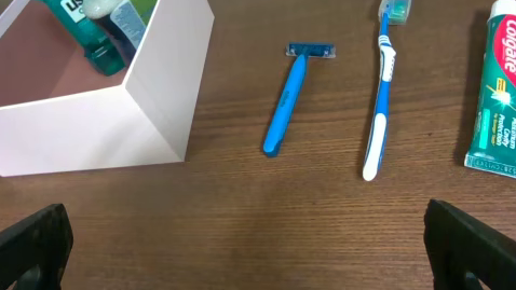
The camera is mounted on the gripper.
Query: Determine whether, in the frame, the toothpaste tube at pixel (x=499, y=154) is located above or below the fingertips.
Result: above
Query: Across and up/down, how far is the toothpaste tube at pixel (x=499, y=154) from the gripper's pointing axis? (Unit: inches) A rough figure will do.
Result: right: 6 inches, down: 2 inches
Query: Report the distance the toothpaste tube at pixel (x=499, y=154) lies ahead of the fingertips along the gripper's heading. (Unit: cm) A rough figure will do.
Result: ~10 centimeters
